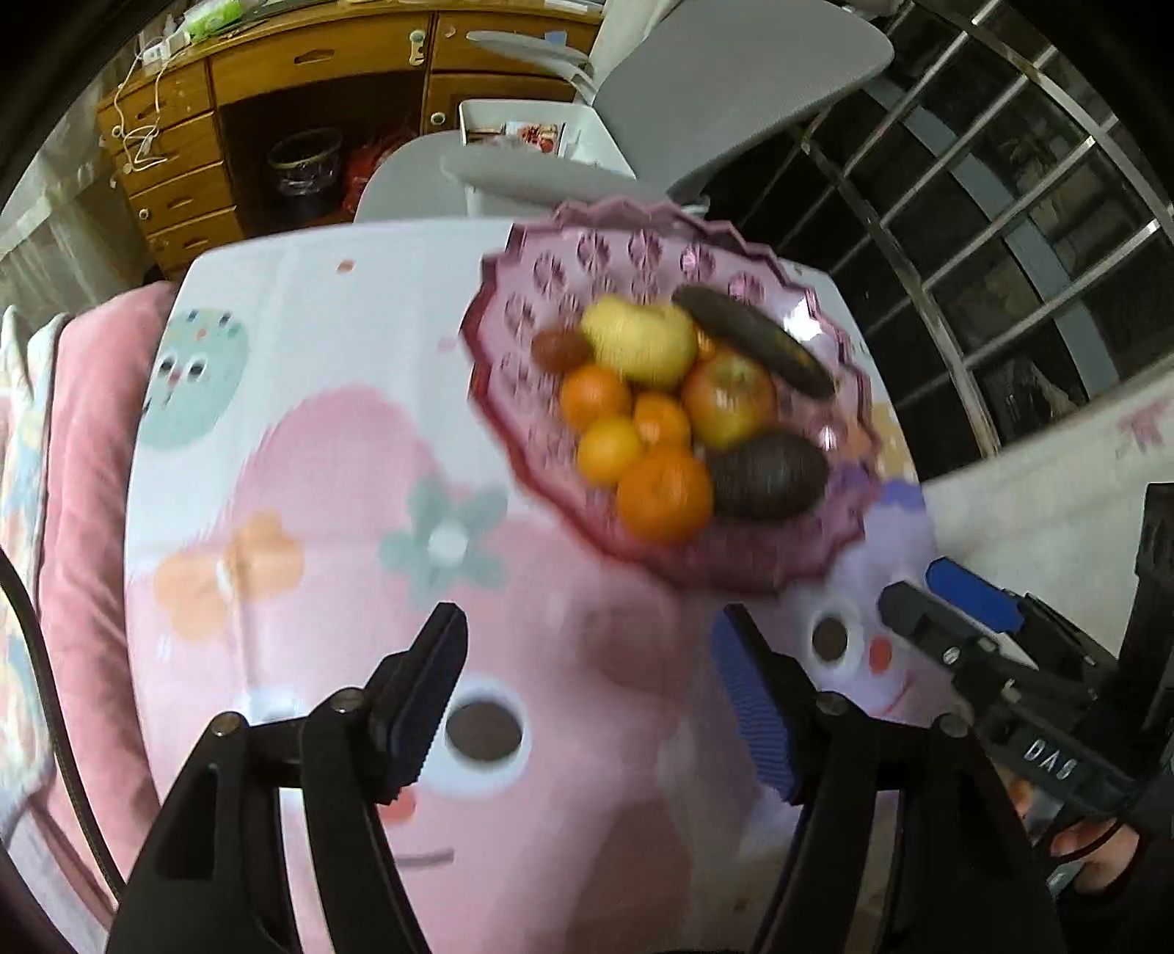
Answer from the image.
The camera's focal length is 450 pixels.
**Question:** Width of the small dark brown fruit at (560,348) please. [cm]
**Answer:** 3.1 cm or so.

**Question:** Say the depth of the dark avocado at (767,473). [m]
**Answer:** Maybe 0.222 m.

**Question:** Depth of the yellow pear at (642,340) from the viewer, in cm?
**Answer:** 23.7 cm or so.

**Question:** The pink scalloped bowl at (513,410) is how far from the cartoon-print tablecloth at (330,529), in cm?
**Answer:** Around 12.2 cm, point to point.

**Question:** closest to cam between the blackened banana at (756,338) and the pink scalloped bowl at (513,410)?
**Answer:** It's the pink scalloped bowl.

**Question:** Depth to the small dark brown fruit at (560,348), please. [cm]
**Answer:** Looks like 23.8 cm.

